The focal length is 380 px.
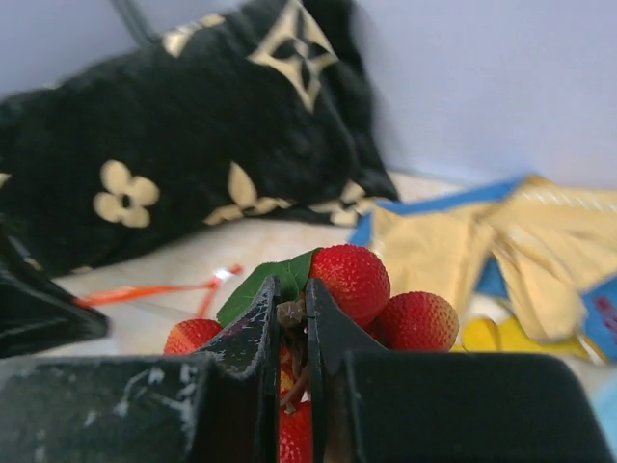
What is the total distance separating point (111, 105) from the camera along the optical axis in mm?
535

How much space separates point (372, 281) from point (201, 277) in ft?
1.71

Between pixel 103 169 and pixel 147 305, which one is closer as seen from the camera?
pixel 103 169

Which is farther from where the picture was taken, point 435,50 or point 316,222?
point 316,222

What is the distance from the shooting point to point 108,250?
2.100 feet

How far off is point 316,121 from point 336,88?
2.64 inches

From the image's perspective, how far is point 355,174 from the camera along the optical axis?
613 mm

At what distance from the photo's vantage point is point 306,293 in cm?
13.7

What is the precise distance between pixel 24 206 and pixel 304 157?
434 millimetres

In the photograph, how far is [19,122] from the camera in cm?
54.7

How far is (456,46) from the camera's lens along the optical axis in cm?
49.4

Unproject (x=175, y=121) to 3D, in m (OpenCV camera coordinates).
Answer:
(-0.186, -0.159, 0.527)

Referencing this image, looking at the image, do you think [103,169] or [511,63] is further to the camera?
[103,169]

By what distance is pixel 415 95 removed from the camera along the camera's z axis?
1.893 ft

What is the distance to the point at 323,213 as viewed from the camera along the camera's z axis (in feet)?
2.06

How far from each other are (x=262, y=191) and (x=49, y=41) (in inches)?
19.25

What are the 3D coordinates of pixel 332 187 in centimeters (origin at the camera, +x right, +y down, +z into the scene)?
(3.8, -7.6, 61.4)

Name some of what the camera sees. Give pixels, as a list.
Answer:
- green leaf (253,291)
